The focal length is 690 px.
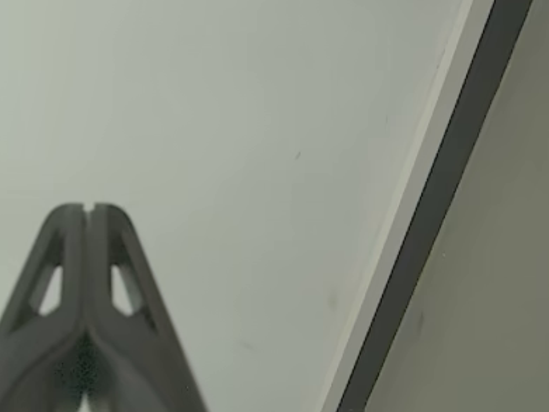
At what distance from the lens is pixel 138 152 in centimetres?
71.2

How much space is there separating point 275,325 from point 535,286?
29.7 centimetres

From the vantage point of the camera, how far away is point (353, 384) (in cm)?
98.0

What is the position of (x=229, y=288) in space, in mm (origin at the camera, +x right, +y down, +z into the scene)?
(-56, 99, 846)

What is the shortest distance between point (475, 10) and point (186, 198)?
340mm

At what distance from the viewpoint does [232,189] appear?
770mm

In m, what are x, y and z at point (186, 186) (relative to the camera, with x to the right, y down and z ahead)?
(-0.096, -0.021, 0.751)

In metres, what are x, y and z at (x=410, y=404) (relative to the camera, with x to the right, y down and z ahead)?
(0.160, 0.243, 0.922)

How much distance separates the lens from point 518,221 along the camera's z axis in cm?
76.8

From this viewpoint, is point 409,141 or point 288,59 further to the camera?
point 409,141

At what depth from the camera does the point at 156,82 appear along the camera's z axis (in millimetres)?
677

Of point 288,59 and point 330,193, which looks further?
point 330,193

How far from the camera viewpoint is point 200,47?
67.1 cm

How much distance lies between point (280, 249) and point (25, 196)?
0.990 ft

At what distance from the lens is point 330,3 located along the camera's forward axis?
0.688m

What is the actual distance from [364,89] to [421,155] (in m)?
0.106

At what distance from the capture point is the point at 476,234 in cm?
82.6

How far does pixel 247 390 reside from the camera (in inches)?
37.27

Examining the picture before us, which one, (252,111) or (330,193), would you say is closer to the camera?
(252,111)

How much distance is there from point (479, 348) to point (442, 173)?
190 millimetres

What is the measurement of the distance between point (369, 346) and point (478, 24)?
1.389 feet
